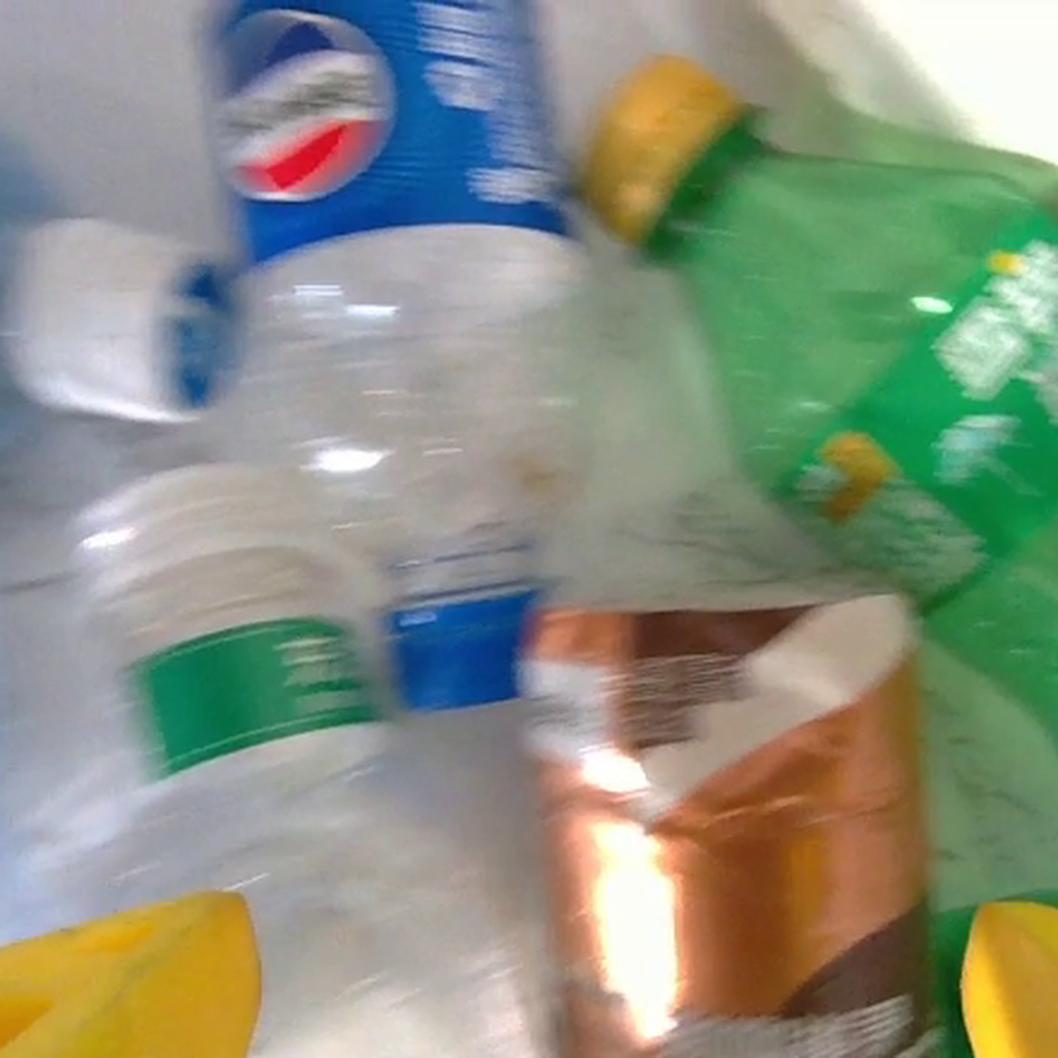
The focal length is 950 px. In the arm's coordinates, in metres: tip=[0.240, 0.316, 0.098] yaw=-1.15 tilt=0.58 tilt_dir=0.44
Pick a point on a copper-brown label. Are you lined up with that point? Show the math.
Copper-brown label: at (728, 754)
Spot straight below the gripper: (615, 893)
Error right in the image: about 0.014 m
Error up in the image: about 0.018 m
Image right, in the arm's axes = (cos(yaw), sin(yaw)) = (cos(-1.15), sin(-1.15)) = (0.408, -0.913)
Image up, in the arm's axes = (-sin(yaw), cos(yaw)) = (0.913, 0.408)
Move = error right * image right + error up * image up = 0.014 * (0.408, -0.913) + 0.018 * (0.913, 0.408) = (0.022, -0.005) m
Goal = tip + move = (0.240, 0.316) + (0.022, -0.005) = (0.262, 0.311) m
Distance to move = sqrt(0.022^2 + (-0.005)^2) = 0.023 m
Lined up (within 0.02 m)? 0.023 >= 0.02, so no
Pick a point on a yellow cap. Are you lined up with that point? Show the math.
Yellow cap: at (668, 109)
Spot straight below the gripper: (615, 893)
Error right in the image: about 0.007 m
Error up in the image: about 0.118 m
Image right, in the arm's axes = (cos(yaw), sin(yaw)) = (cos(-1.15), sin(-1.15)) = (0.408, -0.913)
Image up, in the arm's axes = (-sin(yaw), cos(yaw)) = (0.913, 0.408)
Move = error right * image right + error up * image up = 0.007 * (0.408, -0.913) + 0.118 * (0.913, 0.408) = (0.111, 0.042) m
Goal = tip + move = (0.240, 0.316) + (0.111, 0.042) = (0.351, 0.358) m
Distance to move = sqrt(0.111^2 + 0.042^2) = 0.119 m
Lined up (within 0.02 m)? 0.119 >= 0.02, so no
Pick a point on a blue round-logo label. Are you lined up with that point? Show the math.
Blue round-logo label: at (305, 118)
Spot straight below the gripper: (615, 893)
Error right in the image: about -0.047 m
Error up in the image: about 0.109 m
Image right, in the arm's axes = (cos(yaw), sin(yaw)) = (cos(-1.15), sin(-1.15)) = (0.408, -0.913)
Image up, in the arm's axes = (-sin(yaw), cos(yaw)) = (0.913, 0.408)
Move = error right * image right + error up * image up = -0.047 * (0.408, -0.913) + 0.109 * (0.913, 0.408) = (0.080, 0.087) m
Goal = tip + move = (0.240, 0.316) + (0.080, 0.087) = (0.320, 0.403) m
Distance to move = sqrt(0.080^2 + 0.087^2) = 0.118 m
Lined up (within 0.02 m)? 0.118 >= 0.02, so no
